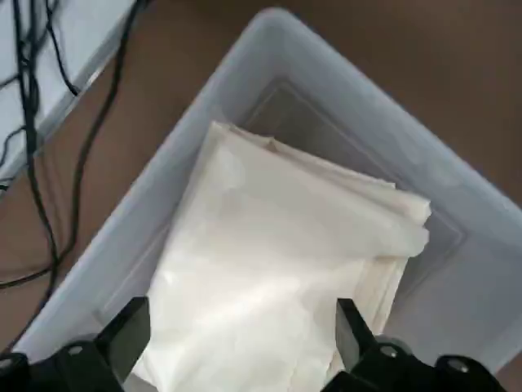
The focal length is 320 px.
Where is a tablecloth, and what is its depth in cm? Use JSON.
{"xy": [277, 269], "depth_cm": 23.0}
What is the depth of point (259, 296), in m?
0.235
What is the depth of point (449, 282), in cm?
27.3
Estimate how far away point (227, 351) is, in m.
0.245
